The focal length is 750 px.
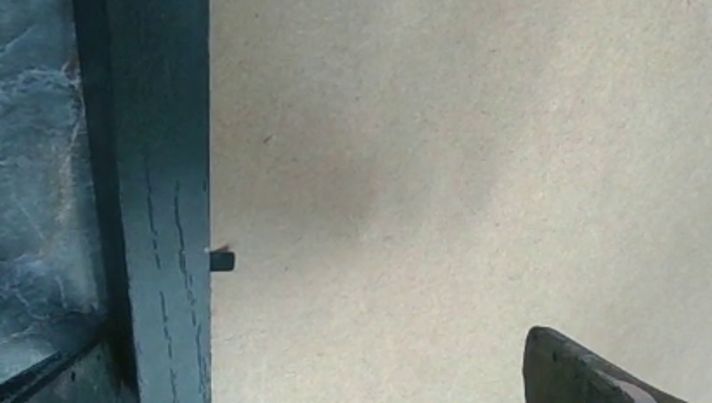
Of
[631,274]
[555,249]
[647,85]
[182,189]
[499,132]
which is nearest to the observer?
[182,189]

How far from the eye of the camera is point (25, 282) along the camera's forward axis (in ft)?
0.417

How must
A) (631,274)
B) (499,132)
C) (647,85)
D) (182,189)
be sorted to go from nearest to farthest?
(182,189) → (499,132) → (647,85) → (631,274)

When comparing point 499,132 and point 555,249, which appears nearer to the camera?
point 499,132

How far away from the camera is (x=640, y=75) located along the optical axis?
184 millimetres

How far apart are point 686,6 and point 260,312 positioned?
0.395ft

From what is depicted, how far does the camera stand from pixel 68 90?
11.3 centimetres

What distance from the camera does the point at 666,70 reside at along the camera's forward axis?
18.9cm

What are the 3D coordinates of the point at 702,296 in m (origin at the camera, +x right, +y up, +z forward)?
(0.131, -0.037, 0.288)

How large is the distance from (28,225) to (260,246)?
4.4cm

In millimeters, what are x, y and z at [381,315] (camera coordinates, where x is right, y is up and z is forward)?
(6, -28, 182)

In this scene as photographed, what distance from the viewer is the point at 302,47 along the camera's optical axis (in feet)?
0.416

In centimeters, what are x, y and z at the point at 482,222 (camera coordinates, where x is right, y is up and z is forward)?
(3.0, -0.5, 18.2)

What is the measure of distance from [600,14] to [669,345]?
0.182m

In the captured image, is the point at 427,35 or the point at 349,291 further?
the point at 349,291

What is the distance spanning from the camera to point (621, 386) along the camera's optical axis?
0.350ft

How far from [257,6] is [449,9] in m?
0.039

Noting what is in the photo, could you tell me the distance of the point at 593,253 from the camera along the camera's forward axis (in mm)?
222

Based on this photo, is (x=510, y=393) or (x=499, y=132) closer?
(x=499, y=132)

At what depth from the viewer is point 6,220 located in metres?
0.119

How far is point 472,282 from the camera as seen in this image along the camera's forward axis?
19.6 cm

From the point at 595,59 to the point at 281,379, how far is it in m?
0.102
